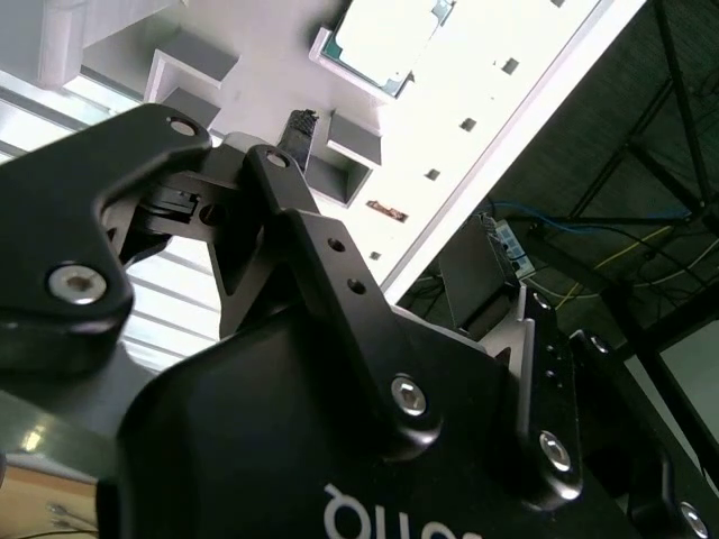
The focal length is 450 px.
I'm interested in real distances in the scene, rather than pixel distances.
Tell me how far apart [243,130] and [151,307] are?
0.196m

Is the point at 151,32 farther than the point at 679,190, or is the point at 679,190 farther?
the point at 679,190

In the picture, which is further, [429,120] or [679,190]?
[679,190]

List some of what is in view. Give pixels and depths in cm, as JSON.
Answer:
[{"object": "cpu", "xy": [381, 42], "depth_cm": 23.0}]

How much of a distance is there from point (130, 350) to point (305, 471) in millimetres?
426

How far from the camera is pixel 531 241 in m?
1.296

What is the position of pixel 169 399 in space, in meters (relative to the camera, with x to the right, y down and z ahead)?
(-0.025, 0.018, 0.060)

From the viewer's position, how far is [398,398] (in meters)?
0.068

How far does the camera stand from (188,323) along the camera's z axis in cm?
40.0

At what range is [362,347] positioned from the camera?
0.072 meters

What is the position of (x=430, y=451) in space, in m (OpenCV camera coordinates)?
(0.012, 0.030, 0.072)

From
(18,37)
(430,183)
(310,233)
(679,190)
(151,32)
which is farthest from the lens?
(679,190)

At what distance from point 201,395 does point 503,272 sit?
3.84 inches

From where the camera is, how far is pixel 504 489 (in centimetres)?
7.4

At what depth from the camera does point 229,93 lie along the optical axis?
263mm

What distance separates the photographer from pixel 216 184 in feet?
0.330

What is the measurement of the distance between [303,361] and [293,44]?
0.722ft

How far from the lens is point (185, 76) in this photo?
0.835 feet
